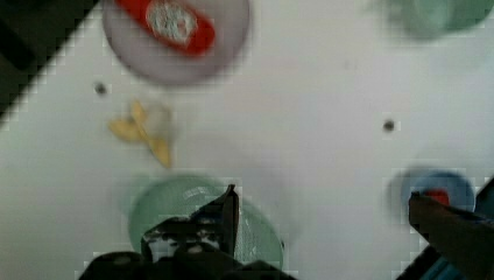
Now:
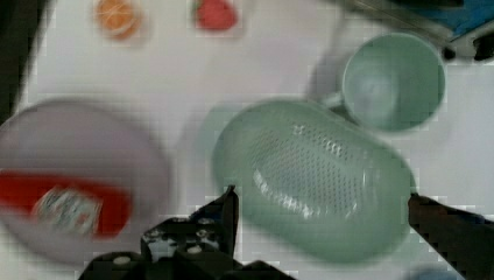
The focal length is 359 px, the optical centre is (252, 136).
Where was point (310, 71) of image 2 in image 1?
hidden
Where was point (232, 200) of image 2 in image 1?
on the gripper
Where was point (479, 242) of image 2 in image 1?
on the gripper
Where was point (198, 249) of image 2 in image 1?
on the gripper
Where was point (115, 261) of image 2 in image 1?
on the gripper
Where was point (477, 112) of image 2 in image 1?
out of view
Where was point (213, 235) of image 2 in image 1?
on the gripper
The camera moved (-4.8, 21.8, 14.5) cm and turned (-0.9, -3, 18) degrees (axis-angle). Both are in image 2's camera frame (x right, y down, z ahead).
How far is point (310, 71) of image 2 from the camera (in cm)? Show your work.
Same point in image 1: hidden, so can't triangulate
Estimated depth ≈ 46.6 cm
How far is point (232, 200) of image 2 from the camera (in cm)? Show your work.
Same point in image 1: it moves with the camera, so can't triangulate
Estimated depth ≈ 14.5 cm
